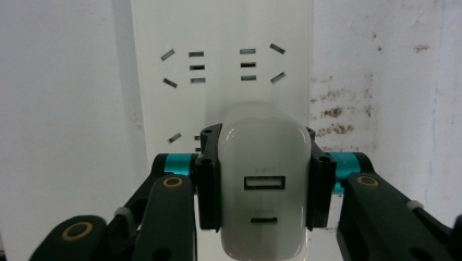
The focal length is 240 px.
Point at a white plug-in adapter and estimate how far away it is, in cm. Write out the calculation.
Position in the image: (264, 143)
Opposite edges: (221, 181), (306, 181)
Apparent size = 306 - 221 = 85 px
Actual size ~ 2.9 cm
Distance from the camera = focal length * actual size / apparent size = 240 * 2.9 / 85 = 8.2 cm
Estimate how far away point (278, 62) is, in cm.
11.5
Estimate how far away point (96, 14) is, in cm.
14.4
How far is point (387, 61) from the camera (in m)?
0.14
